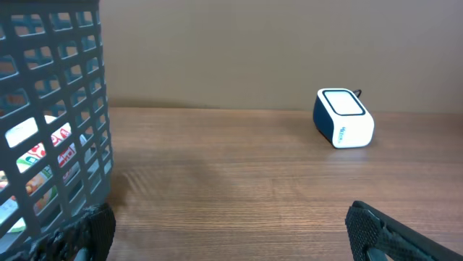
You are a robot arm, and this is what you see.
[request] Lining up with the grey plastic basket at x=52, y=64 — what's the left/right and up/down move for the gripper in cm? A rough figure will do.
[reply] left by 14 cm and up by 4 cm
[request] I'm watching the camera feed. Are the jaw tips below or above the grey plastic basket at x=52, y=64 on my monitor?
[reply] below
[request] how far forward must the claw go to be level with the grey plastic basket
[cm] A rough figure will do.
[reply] around 12 cm
